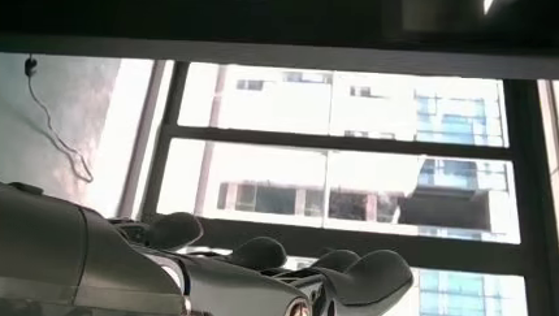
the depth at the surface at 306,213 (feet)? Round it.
Maybe 11 feet.
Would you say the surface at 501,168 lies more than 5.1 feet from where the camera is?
yes
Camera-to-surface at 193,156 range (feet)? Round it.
Approximately 12 feet.
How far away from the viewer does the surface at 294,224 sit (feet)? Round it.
Close to 11 feet.
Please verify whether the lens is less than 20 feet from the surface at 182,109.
yes
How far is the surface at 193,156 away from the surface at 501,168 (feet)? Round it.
About 6 feet apart.
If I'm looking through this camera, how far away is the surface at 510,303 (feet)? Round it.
I'd say 10 feet.
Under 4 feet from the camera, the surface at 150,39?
yes
